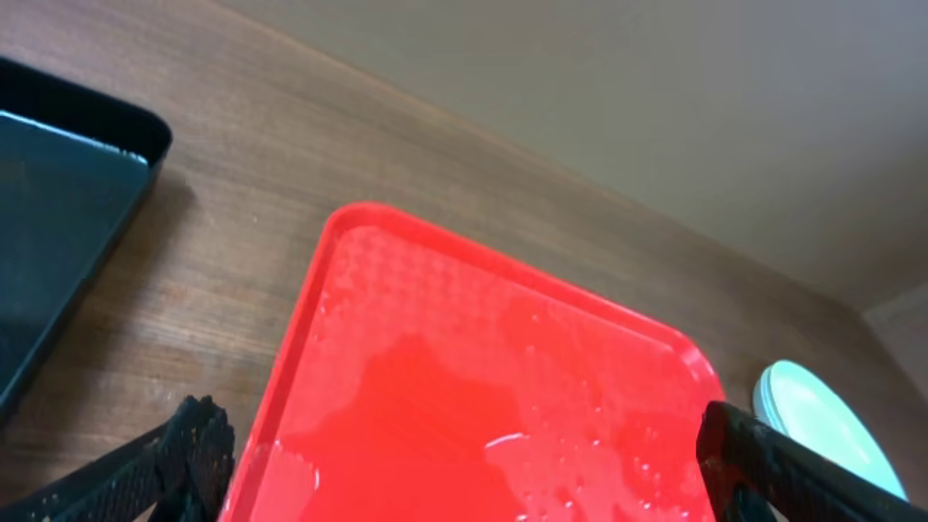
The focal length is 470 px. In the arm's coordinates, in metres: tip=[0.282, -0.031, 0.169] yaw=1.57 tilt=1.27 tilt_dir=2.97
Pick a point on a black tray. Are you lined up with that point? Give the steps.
Black tray: pixel (84, 144)
Spot straight below the gripper: below the image
Gap right in the image: about -0.179 m
Gap up in the image: about 0.216 m
Image right, in the arm's axes = (cos(yaw), sin(yaw)) = (cos(1.57), sin(1.57)) = (0.001, 1.000)
Image up, in the arm's axes = (-sin(yaw), cos(yaw)) = (-1.000, 0.001)
Move = gap right * image right + gap up * image up = -0.179 * (0.001, 1.000) + 0.216 * (-1.000, 0.001) = (-0.216, -0.179) m
Target = tip + move = (0.282, -0.031) + (-0.216, -0.179) = (0.066, -0.210) m
Distance to move = sqrt((-0.216)^2 + (-0.179)^2) = 0.281 m
Lined up (within 0.02 m)? 0.281 >= 0.02, so no
